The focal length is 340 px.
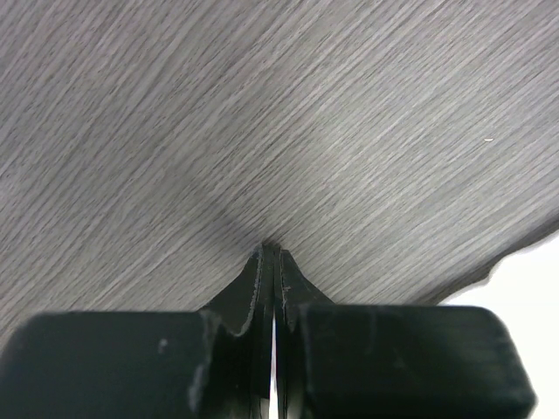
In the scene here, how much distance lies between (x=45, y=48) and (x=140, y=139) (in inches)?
1.80

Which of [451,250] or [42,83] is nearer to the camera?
[42,83]

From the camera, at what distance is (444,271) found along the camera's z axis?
157 mm

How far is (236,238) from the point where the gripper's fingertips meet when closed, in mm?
17

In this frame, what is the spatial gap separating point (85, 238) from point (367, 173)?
12.7 cm

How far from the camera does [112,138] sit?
0.138 metres

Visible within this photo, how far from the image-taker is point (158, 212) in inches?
5.84

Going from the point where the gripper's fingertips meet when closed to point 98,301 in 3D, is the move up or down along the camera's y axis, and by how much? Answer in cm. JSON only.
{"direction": "down", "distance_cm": 2.5}

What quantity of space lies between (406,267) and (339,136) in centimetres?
6.8

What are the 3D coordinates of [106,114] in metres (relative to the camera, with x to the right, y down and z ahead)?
(-0.069, -0.038, 0.134)

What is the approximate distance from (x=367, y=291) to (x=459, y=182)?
6.3 centimetres

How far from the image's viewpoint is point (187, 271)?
0.517ft

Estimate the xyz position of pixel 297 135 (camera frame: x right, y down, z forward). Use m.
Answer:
(0.007, -0.030, 0.137)

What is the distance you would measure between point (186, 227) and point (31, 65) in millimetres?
85

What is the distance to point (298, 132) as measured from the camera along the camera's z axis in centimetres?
13.6

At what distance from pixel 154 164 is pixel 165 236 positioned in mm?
32

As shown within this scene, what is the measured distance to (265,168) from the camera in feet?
0.464

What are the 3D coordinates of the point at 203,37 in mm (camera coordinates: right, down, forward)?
(-28, -64, 125)

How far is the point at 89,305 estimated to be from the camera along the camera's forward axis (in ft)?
0.540

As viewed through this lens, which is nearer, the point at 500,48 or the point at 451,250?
the point at 500,48

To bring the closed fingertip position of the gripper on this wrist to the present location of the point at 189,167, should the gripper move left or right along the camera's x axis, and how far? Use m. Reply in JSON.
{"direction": "left", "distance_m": 0.034}

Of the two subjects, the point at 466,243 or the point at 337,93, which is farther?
the point at 466,243

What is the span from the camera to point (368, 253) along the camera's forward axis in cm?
15.4

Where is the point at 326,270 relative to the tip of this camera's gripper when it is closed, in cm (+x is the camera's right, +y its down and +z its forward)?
(2.4, 0.9, 0.8)

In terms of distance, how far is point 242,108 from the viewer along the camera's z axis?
0.438 ft
